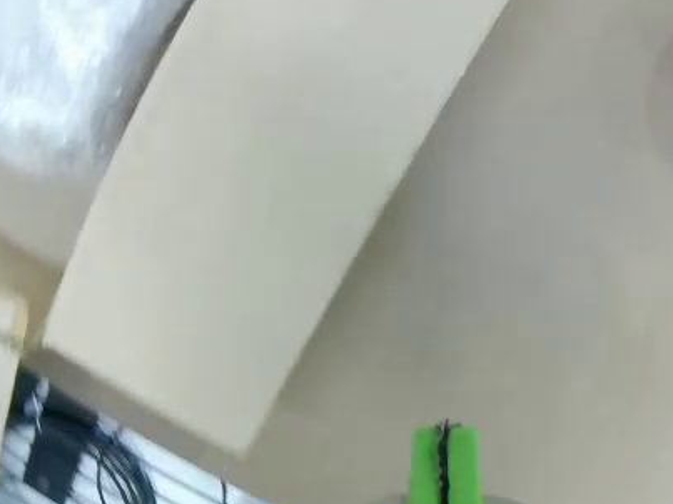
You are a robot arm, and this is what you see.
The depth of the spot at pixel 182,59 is 10.6 inches.
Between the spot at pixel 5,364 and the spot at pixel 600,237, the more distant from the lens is the spot at pixel 600,237.
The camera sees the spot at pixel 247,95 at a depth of 10.5 inches.
